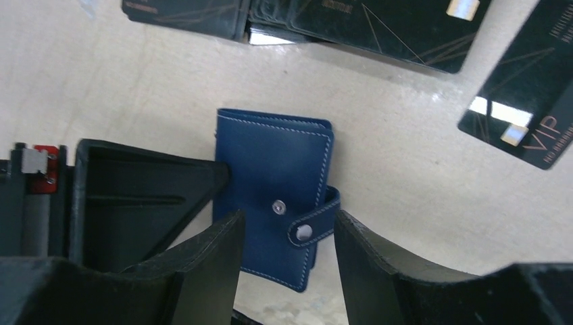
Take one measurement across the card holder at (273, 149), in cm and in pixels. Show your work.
Actual size ≈ 10.5 cm
Edges: (273, 280), (280, 115)
Apparent size = √((280 − 273)² + (280 − 115)²) = 165 px
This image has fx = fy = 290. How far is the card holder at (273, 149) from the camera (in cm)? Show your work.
Distance = focal length × actual size ÷ apparent size = 290 × 10.5 ÷ 165 = 18.5 cm
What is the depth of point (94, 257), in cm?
12.7
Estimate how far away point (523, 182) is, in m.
0.162
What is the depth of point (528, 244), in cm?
16.9
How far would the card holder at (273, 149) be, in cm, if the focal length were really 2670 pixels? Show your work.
Distance = focal length × actual size ÷ apparent size = 2670 × 10.5 ÷ 165 = 169.9 cm
